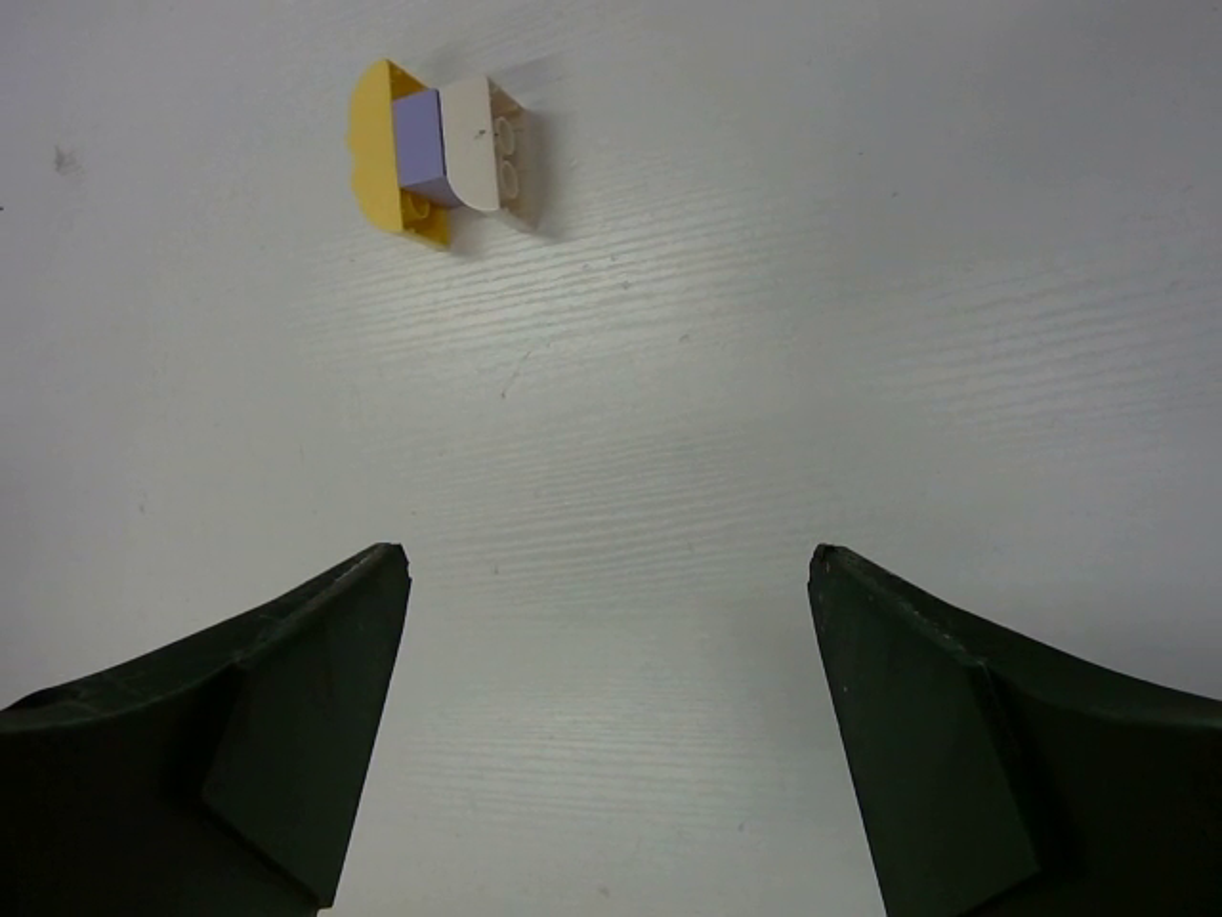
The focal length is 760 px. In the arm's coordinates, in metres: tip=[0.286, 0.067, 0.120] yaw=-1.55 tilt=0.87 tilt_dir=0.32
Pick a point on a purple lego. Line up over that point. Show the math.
Purple lego: at (413, 113)
Where the gripper would land: (726, 502)
Gap right in the image ≈ -0.104 m
Gap up in the image ≈ 0.138 m
Image right, in the arm's axes = (cos(yaw), sin(yaw)) = (cos(-1.55), sin(-1.55)) = (0.021, -1.000)
Image up, in the arm's axes = (-sin(yaw), cos(yaw)) = (1.000, 0.021)
Move = gap right × image right + gap up × image up = -0.104 × (0.021, -1.000) + 0.138 × (1.000, 0.021) = (0.136, 0.107) m
Goal = tip + move = (0.286, 0.067) + (0.136, 0.107) = (0.422, 0.174) m
Distance to move = √(0.136² + 0.107²) = 0.173 m
Lined up to begin with (within 0.02 m)? 0.173 ≥ 0.02, so no
